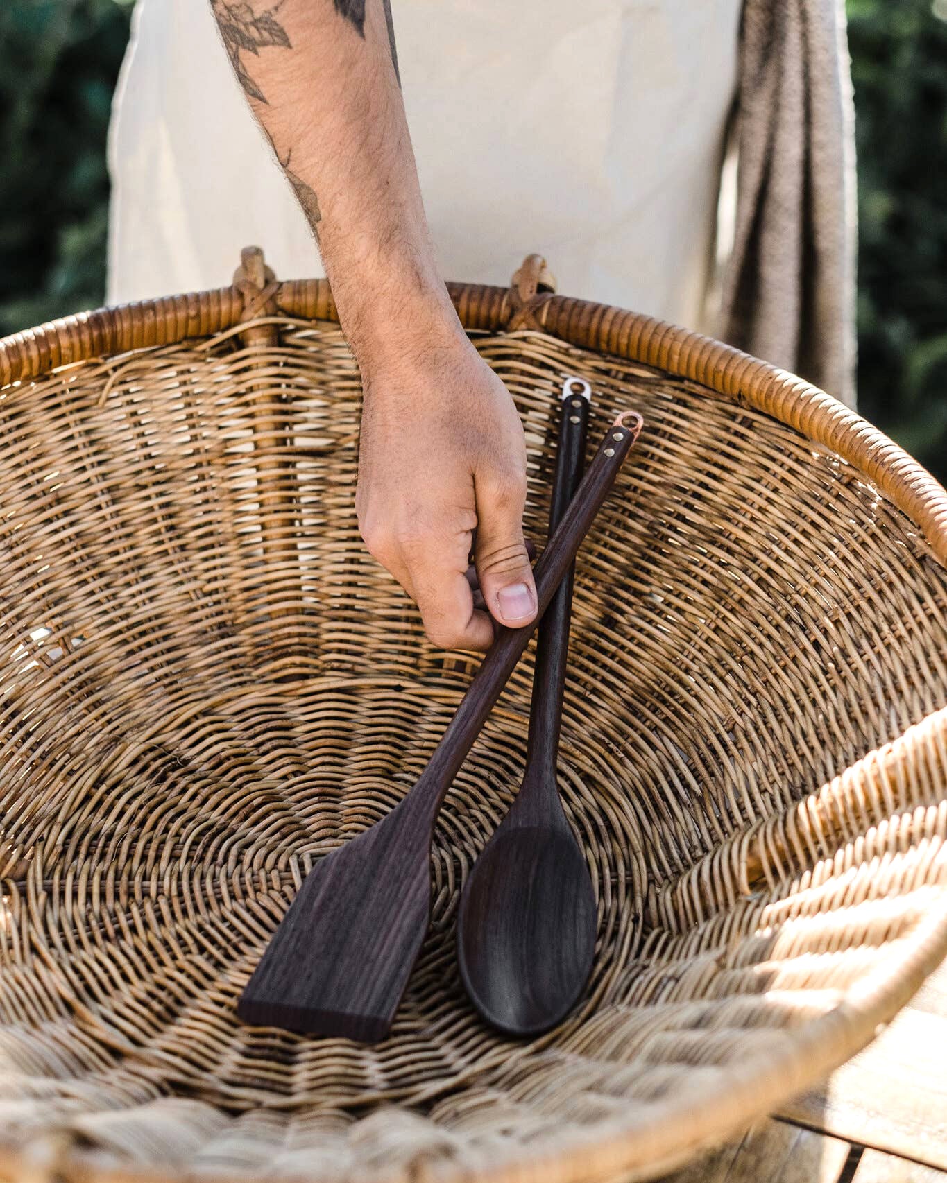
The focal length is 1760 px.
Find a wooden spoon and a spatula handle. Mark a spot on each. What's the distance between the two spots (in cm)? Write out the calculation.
Wooden spoon: at (538, 833), depth ≈ 81.8 cm
Spatula handle: at (519, 639), depth ≈ 83.6 cm
Difference across the image ≈ 9.0 cm
Depth difference = 83.6 − 81.8 = 1.8 cm
Straight-line distance = √(difference across the image² + depth difference²) = √(9.0² + 1.8²) = 9.2 cm
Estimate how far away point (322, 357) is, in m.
0.93
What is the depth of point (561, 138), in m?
0.94
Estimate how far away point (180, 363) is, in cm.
90.8
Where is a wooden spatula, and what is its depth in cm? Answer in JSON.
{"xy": [388, 862], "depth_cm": 78.6}
